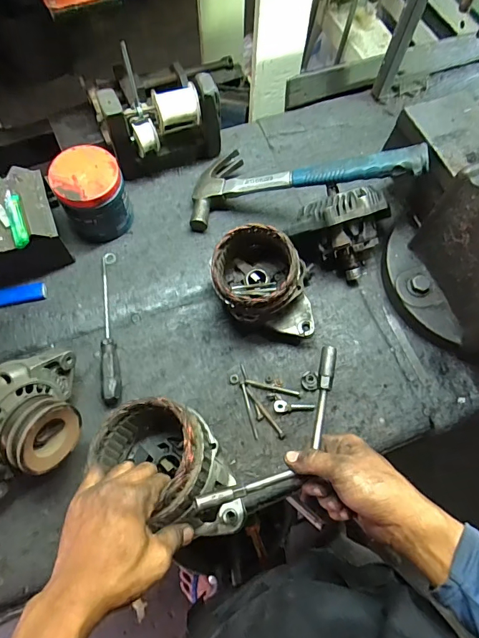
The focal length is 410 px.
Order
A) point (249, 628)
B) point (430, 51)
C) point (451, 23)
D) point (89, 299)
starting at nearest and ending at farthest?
point (249, 628), point (89, 299), point (430, 51), point (451, 23)

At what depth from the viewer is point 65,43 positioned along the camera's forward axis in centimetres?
196.9

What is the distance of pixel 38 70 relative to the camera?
198.7cm

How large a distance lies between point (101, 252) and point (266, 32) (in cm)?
53.1

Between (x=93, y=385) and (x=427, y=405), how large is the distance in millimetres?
451

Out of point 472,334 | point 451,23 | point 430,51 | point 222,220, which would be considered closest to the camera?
point 472,334

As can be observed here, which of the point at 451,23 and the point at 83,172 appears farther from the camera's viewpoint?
the point at 451,23

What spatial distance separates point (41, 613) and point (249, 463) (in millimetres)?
272

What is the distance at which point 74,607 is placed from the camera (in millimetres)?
303

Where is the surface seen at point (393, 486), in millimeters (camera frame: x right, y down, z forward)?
(135, 146, 357)

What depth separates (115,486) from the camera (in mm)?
354

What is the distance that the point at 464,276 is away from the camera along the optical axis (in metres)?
0.522

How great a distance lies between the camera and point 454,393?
21.90 inches

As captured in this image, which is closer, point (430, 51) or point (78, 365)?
point (78, 365)

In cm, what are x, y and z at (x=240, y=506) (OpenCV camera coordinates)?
(0.1, 20.1, 43.9)

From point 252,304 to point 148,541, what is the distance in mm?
272

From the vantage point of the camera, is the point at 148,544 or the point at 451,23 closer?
the point at 148,544

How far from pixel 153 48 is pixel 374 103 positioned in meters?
2.000

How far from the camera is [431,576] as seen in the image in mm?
346

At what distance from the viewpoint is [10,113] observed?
203.5 centimetres

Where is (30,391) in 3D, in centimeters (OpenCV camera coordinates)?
(-23.5, 8.2, 46.2)

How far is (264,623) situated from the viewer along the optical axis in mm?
324

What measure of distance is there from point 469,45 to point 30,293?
911 millimetres
